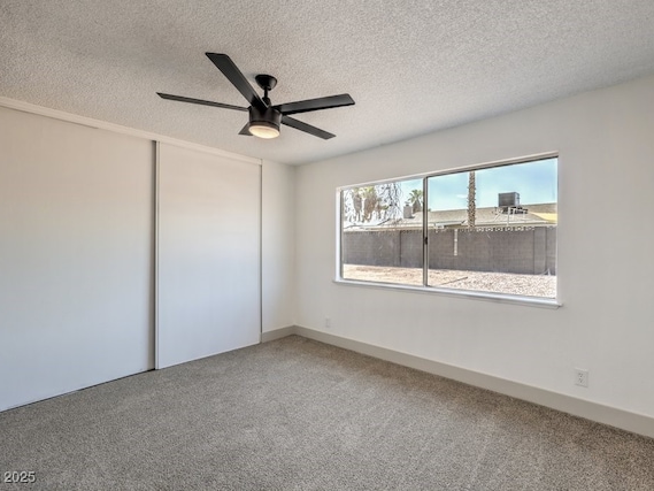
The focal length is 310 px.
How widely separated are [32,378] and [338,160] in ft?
12.2

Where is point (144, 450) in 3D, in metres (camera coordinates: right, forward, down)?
(-1.16, 2.04, 1.31)

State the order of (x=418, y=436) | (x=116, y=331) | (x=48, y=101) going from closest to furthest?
(x=418, y=436) < (x=48, y=101) < (x=116, y=331)

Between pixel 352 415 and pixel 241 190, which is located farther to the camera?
pixel 241 190

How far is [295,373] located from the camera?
3.21 m

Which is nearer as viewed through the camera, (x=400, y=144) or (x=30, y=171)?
(x=30, y=171)

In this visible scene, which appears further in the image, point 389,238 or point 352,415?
point 389,238

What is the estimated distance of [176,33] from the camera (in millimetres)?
1752

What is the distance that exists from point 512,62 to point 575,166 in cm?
102

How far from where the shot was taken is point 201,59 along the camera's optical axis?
6.48 ft

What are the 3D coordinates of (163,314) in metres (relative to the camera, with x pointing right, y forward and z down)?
(-1.74, 3.43, 0.74)

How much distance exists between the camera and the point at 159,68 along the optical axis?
6.83 feet

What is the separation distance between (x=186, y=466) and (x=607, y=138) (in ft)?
11.8

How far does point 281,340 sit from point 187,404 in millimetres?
1761

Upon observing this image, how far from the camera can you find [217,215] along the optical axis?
3884 millimetres

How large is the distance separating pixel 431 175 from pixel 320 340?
2.55 metres

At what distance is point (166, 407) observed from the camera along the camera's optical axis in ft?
8.43

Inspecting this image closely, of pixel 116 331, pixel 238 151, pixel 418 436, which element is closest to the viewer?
pixel 418 436

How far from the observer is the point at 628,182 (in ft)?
7.02

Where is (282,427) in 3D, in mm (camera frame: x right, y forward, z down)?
(-318, 2273, 1310)

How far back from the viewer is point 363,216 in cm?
404

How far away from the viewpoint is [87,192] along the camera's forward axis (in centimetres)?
298

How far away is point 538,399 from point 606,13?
2.62 m
